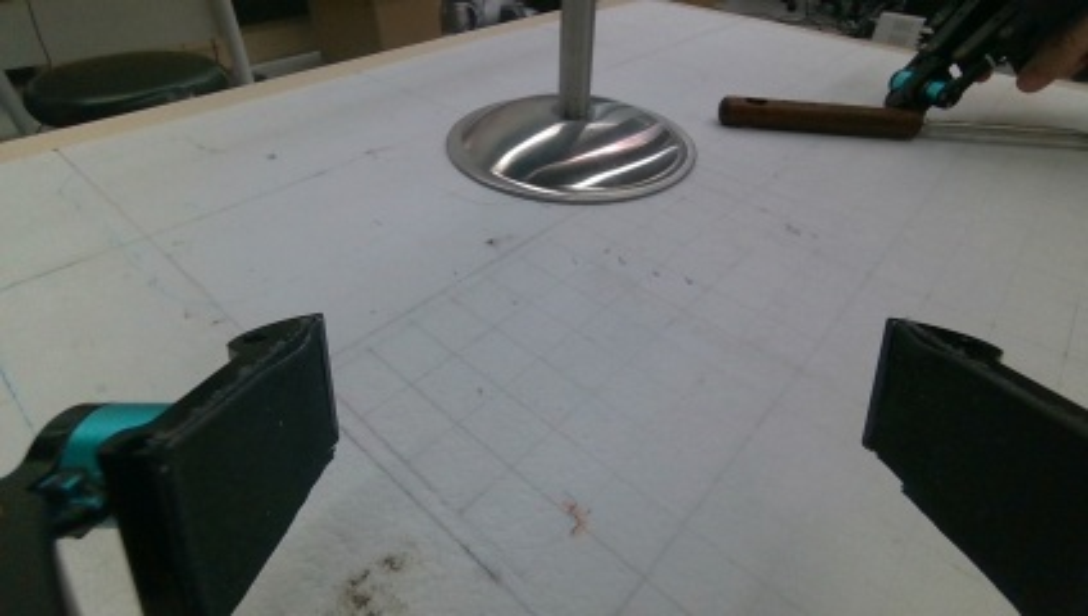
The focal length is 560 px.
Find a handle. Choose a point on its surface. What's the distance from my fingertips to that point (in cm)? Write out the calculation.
Where the fingertips would meet: at (591, 345), depth ≈ 11.4 cm
Handle: at (822, 116), depth ≈ 36.9 cm
Forward = object depth - fingertip depth = 36.9 - 11.4 = 25.5 cm
Right of the fingertips ≈ 17.5 cm
Down from the fingertips ≈ -13.5 cm
Straight-line distance = √(forward² + right² + down²) = √(25.5² + 17.5² + (-13.5)²) = 33.7 cm
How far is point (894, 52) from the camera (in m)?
0.562
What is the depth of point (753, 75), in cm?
47.5
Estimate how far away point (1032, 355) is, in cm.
21.2
